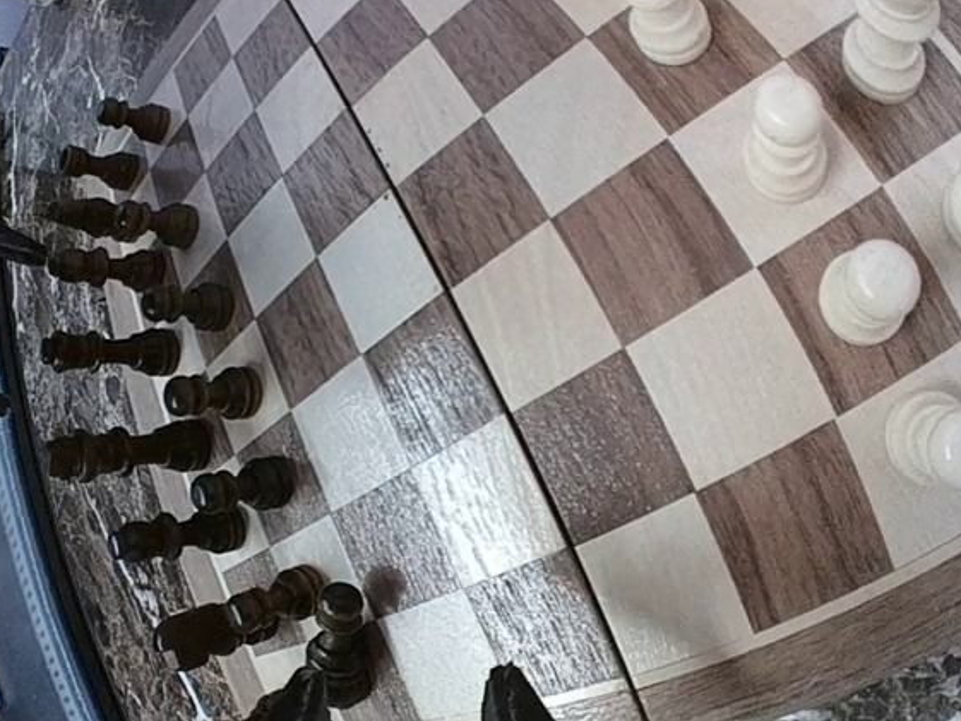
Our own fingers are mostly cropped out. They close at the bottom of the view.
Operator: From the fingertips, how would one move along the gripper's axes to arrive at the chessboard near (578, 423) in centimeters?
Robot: right by 3.4 cm / up by 3.4 cm / forward by 3.7 cm
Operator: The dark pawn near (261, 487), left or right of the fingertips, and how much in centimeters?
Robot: left by 3.9 cm
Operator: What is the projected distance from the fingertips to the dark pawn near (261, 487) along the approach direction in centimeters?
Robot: 6.6 cm
